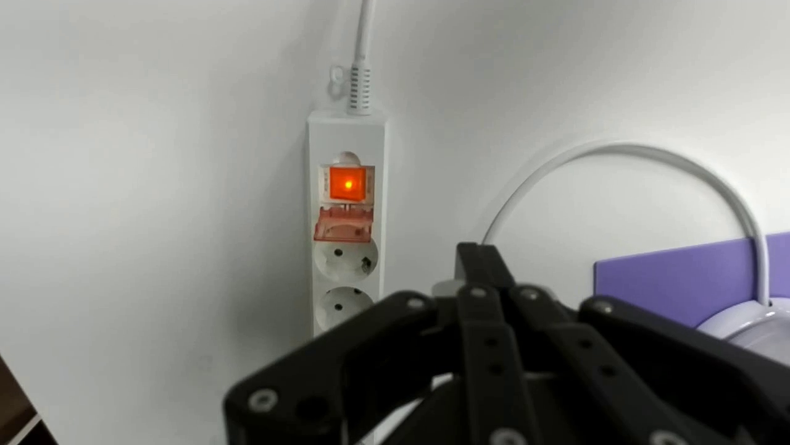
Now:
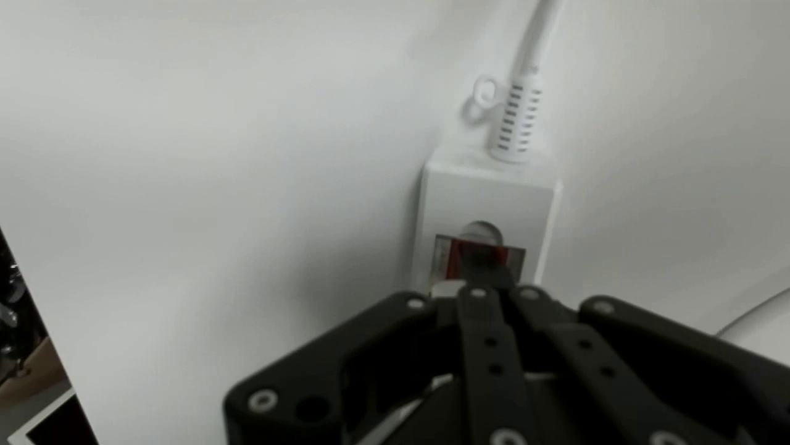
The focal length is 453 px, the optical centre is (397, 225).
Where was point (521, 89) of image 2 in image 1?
[357, 69]
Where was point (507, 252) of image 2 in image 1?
[365, 171]
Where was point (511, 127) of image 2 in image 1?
[356, 93]
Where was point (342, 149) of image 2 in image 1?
[249, 127]
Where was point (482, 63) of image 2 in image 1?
[332, 58]
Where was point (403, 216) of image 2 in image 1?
[300, 167]
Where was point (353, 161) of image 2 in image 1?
[258, 134]
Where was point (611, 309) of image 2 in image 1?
on the gripper
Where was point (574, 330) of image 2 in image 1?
on the gripper
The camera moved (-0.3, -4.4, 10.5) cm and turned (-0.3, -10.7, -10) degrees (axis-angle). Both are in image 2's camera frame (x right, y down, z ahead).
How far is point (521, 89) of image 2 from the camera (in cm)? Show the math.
In image 1: (357, 69)
Lens distortion: small
Corrected for the turn = (357, 69) rotated by (0.3, 10.7, 10) degrees = (470, 68)
Disparity in x = 470 - 521 = -51 px
Pixels from centre = 470 - 397 = 73 px
Depth = (focal length · move right - pixels from centre · move ahead) / disparity = (453 · (-0.3) - 73 · 10.5) / (-51) = (-135.9 - 766.5) / (-51) = -902.4 / (-51) = 17.7 cm
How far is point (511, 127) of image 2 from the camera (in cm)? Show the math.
In image 1: (356, 93)
Lens distortion: small
Corrected for the turn = (356, 93) rotated by (0.3, 10.7, 10) degrees = (464, 92)
Disparity in x = 464 - 511 = -47 px
Pixels from centre = 464 - 397 = 67 px
Depth = (focal length · move right - pixels from centre · move ahead) / disparity = (453 · (-0.3) - 67 · 10.5) / (-47) = (-135.9 - 703.5) / (-47) = -839.4 / (-47) = 17.9 cm
